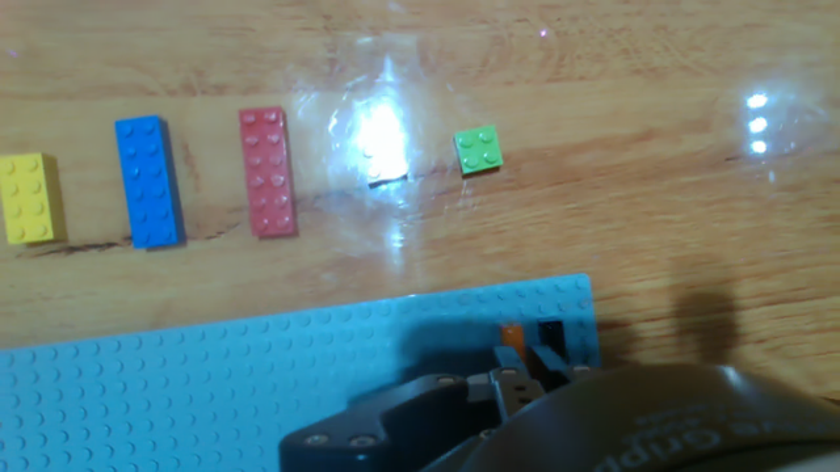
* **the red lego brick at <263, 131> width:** 0.016 m
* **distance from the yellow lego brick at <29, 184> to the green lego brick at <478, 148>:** 0.167 m
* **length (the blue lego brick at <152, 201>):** 0.049 m
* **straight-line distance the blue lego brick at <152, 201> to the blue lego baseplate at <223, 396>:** 0.079 m
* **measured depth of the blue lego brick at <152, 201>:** 0.223 m
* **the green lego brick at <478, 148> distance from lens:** 0.231 m
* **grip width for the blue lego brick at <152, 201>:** 0.018 m
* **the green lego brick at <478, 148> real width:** 0.016 m
